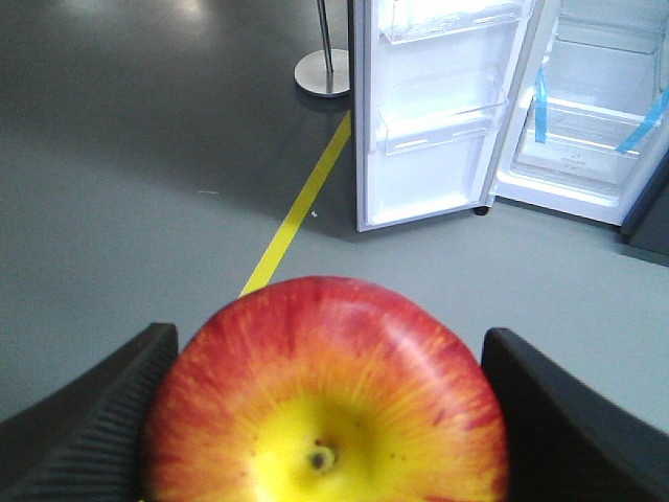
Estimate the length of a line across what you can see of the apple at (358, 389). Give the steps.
Actual span: about 6.2 cm
Opposite edges: (159, 389), (490, 389)
Span in pixels = 490 - 159 = 331 px
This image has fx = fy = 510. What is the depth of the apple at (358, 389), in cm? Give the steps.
Depth = focal length * actual span / span in pixels = 510 * 6.2 / 331 = 9.6 cm
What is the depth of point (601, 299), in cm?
131.3
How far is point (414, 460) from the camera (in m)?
0.089
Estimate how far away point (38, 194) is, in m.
1.688
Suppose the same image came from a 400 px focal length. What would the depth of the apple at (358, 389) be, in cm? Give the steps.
Depth = focal length * actual span / span in pixels = 400 * 6.2 / 331 = 7.5 cm
